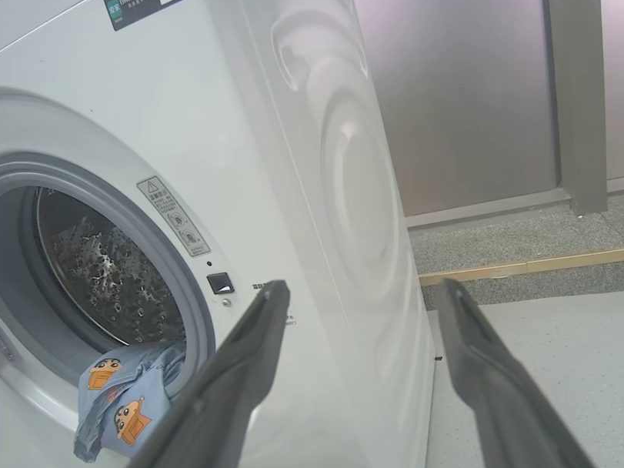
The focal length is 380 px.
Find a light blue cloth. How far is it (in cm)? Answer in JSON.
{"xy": [125, 402], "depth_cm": 46.5}
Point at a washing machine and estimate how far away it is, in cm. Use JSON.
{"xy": [131, 156], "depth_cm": 32.4}
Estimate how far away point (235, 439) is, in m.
0.072
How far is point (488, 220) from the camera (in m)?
1.224
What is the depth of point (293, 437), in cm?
41.5
